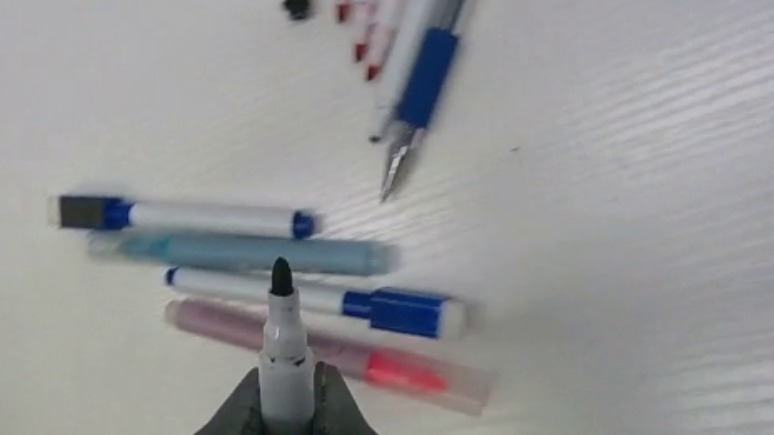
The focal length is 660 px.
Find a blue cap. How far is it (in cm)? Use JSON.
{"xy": [391, 309], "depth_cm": 20.8}
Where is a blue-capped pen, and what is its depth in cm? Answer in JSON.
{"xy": [417, 105], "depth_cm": 20.3}
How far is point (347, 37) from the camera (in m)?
0.214
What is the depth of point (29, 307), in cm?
27.8
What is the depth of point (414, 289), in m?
0.215
